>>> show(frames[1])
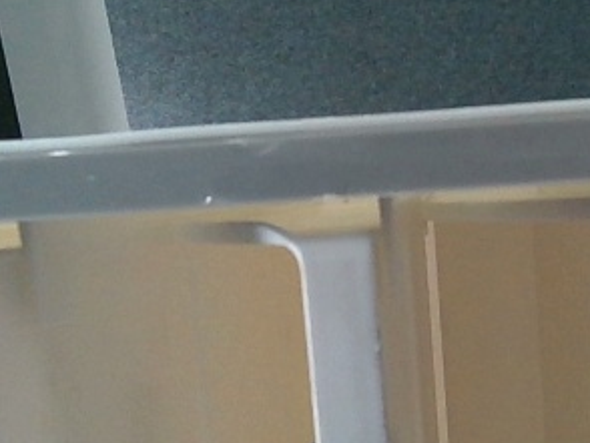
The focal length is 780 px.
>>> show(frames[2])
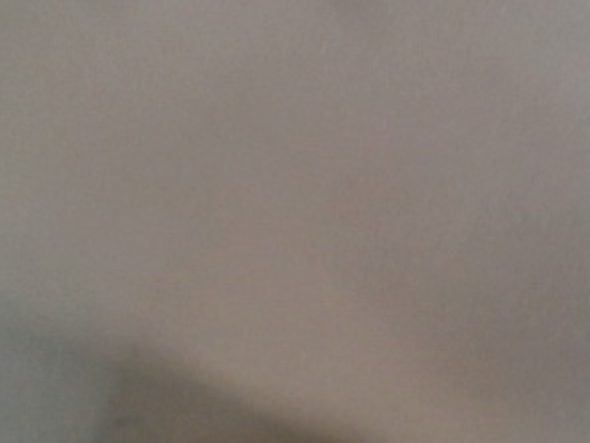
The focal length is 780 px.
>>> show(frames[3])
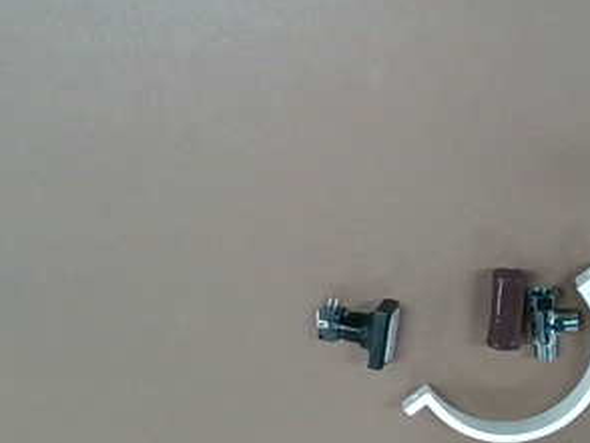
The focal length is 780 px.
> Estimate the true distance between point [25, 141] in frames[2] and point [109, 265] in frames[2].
7.2 cm
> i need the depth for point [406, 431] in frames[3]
65.3 cm
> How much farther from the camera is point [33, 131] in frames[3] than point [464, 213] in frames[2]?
30.3 cm
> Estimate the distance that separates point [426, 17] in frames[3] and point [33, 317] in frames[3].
40.6 cm
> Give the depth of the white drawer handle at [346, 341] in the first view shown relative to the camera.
12.6 cm
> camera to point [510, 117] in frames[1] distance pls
11.2 cm
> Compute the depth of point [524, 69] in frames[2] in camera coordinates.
30.8 cm
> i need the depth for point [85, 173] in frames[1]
12.6 cm
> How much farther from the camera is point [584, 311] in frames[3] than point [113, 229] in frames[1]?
42.8 cm
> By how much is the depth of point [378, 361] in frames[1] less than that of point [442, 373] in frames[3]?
51.1 cm
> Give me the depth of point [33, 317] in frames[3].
68.7 cm
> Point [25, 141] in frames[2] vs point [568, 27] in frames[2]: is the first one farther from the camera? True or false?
true
